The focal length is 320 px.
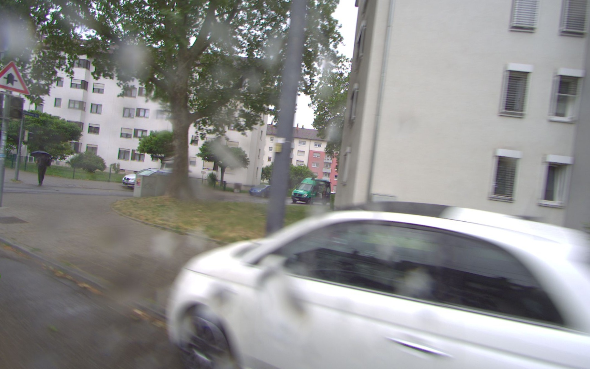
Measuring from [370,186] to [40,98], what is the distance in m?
10.9

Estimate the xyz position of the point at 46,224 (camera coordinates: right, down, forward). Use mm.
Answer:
(-5541, 866, 7133)

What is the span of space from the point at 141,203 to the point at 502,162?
12934 millimetres

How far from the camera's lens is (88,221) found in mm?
8097

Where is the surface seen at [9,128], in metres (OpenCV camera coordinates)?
(-26.03, -4.90, 29.47)

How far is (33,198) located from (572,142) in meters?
18.3

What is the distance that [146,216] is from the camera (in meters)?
9.17

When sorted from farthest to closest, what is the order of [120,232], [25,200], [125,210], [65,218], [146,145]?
[146,145] > [25,200] > [125,210] > [65,218] > [120,232]

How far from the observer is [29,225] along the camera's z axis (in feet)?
22.8

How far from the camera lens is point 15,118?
26.1 metres

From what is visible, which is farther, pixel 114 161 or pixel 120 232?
pixel 114 161

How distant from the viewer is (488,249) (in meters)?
1.69

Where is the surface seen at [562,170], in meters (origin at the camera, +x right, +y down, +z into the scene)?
(8.70, -0.43, 10.31)

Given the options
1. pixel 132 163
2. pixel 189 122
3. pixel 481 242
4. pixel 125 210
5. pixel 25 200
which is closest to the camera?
pixel 481 242

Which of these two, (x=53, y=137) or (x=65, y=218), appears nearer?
(x=65, y=218)

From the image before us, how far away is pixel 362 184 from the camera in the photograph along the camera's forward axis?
34.6 ft

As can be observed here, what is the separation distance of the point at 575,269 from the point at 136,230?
312 inches

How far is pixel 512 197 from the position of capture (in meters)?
10.3

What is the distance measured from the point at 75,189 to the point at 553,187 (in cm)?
2205

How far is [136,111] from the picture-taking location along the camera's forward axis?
146 feet

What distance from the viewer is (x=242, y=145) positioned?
43462 millimetres

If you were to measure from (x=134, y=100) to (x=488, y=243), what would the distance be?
50027 mm

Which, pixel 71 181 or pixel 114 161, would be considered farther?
pixel 114 161
